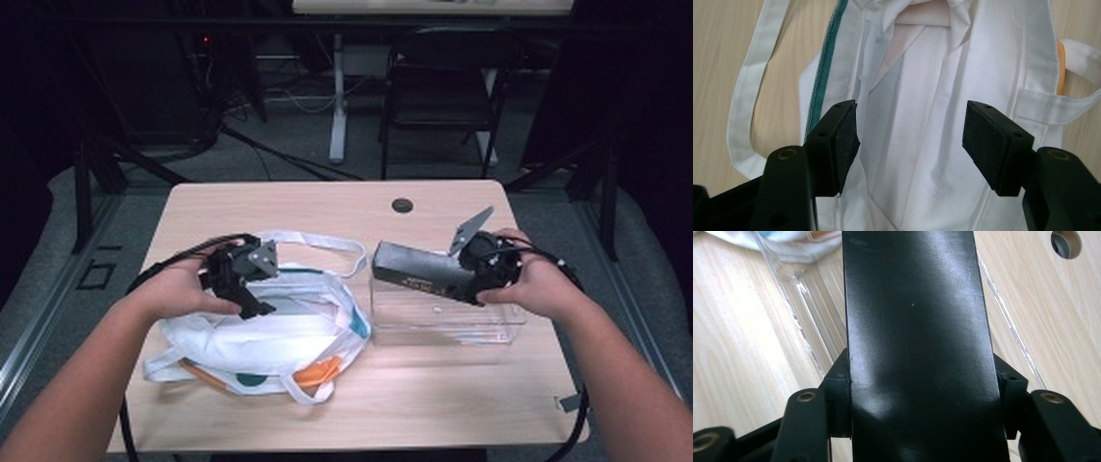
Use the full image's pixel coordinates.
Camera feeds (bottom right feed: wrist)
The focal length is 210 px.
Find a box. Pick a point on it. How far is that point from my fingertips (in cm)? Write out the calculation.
Where the fingertips would meet: at (913, 358), depth ~ 11.2 cm
Box: at (916, 327), depth ~ 7.7 cm
Ahead = object depth - fingertip depth = 7.7 - 11.2 = -3.5 cm
Right of the fingertips ~ -0.1 cm
Down from the fingertips ~ -1.3 cm
Distance = sqrt(ahead**2 + right**2 + down**2) = sqrt((-3.5)**2 + (-0.1)**2 + (-1.3)**2) = 3.7 cm
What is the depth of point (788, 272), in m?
0.223
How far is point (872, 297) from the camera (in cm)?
7.9
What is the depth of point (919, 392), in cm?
7.3
